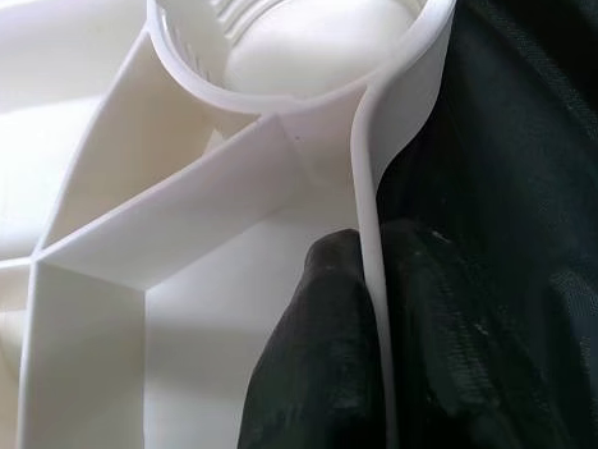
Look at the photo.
[request] Given point column 300, row 299 and point column 203, row 307, return the one farther from the camera.
[reply] point column 203, row 307
[request] So how far away from us is point column 233, row 173 in this picture?
[reply] approx. 10.4 centimeters
[request] Can you measure point column 233, row 173 to point column 326, row 127?
[reply] approx. 2.2 centimeters
[request] Guess how far point column 326, row 127 is from the lens.
[reply] approx. 9.5 centimeters
[request] Are the camera and point column 59, row 399 separated by more than 6 centimeters?
[reply] yep
[request] What depth would a depth sensor at the camera report for point column 99, row 264?
[reply] approx. 11.6 centimeters
[request] Give the depth of point column 546, row 186 relative to the camera.
[reply] approx. 10.8 centimeters
[request] How far from point column 99, row 264 is point column 59, row 399?
[reply] approx. 2.8 centimeters
